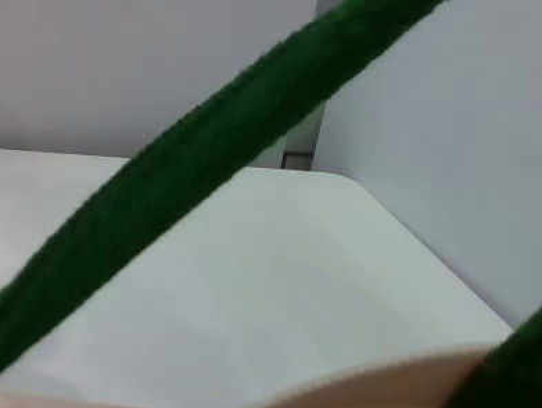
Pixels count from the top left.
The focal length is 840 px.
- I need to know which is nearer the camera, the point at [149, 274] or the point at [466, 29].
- The point at [149, 274]
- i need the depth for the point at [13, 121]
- 71.2 cm
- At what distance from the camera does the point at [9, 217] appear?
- 56.6 cm
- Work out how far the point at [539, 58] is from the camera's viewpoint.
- 56.8 cm
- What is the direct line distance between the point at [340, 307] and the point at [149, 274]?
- 12.4 cm
